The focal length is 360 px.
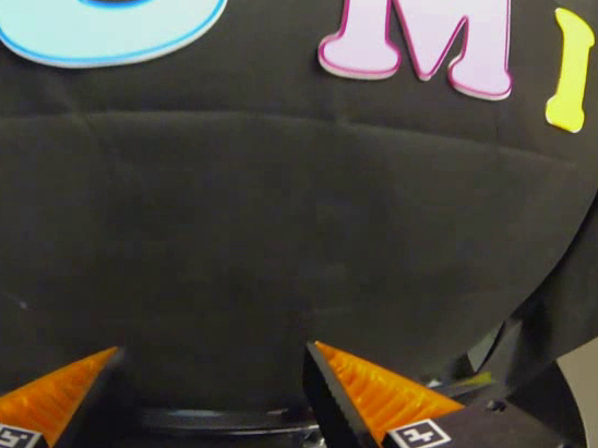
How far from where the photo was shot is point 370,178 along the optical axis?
52.0 centimetres

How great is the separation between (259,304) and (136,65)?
17.75 inches

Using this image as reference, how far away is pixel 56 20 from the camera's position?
258 mm

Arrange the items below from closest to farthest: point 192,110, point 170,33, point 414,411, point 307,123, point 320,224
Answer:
1. point 414,411
2. point 170,33
3. point 192,110
4. point 307,123
5. point 320,224

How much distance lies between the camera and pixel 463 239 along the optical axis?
66.2 cm

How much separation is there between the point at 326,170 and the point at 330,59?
0.17m

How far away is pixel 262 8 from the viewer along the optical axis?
341 millimetres

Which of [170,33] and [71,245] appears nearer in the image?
[170,33]

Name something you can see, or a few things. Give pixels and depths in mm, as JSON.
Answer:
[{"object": "big black cloth wall", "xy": [212, 219], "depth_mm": 477}]

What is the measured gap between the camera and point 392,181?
535 mm

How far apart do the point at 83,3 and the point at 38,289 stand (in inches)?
18.65

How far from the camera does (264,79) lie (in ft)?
1.29

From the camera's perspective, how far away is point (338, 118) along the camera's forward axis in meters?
0.45

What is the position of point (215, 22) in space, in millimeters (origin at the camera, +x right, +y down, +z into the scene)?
(-81, -261, 334)

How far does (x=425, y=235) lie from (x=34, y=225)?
2.063ft

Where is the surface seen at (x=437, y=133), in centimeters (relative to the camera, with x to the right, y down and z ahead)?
(22.0, -15.4, 51.1)

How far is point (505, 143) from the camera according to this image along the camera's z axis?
563 millimetres

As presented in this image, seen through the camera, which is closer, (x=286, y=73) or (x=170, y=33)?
(x=170, y=33)
